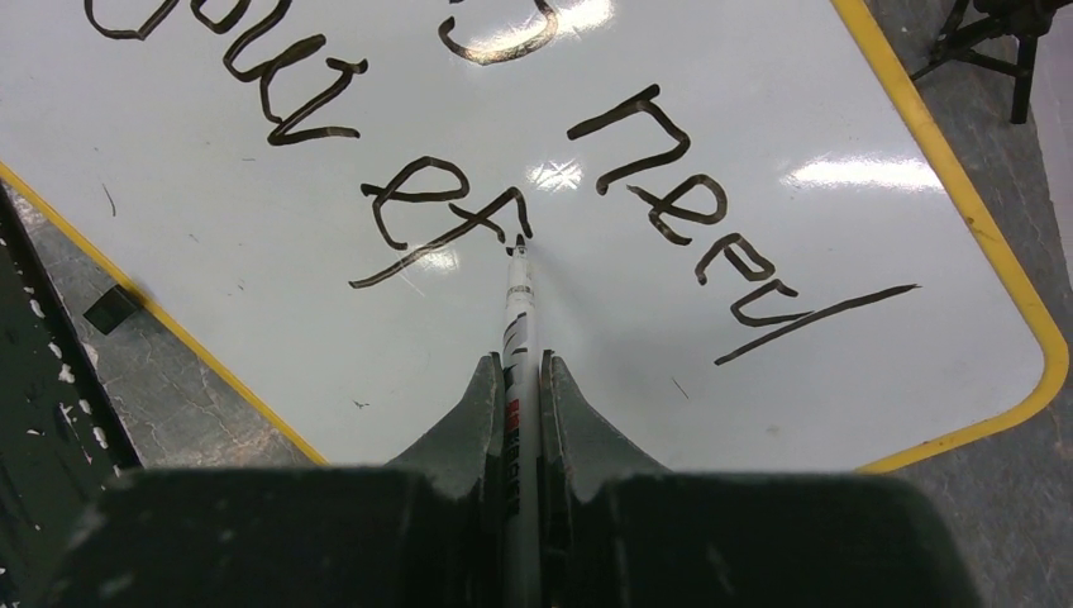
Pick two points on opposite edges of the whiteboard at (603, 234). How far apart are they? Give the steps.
Real size ~ 34.1 cm
Edges: (74, 234), (973, 234)
Size in the image = 973 - 74 = 899 px
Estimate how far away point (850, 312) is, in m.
0.184
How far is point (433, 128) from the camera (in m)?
0.184
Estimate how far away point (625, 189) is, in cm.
18.0
